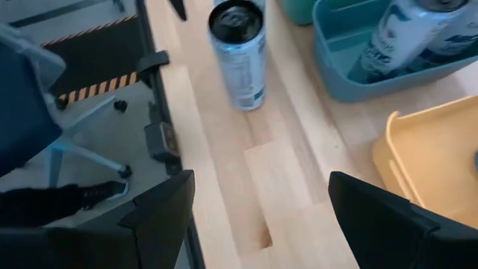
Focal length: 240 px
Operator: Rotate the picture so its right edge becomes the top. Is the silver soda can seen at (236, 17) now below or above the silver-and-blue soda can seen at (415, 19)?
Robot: below
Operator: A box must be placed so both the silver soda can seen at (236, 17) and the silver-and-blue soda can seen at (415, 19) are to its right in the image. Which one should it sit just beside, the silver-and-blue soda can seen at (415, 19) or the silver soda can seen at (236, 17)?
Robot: the silver soda can
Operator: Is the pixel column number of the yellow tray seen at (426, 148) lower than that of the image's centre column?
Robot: no
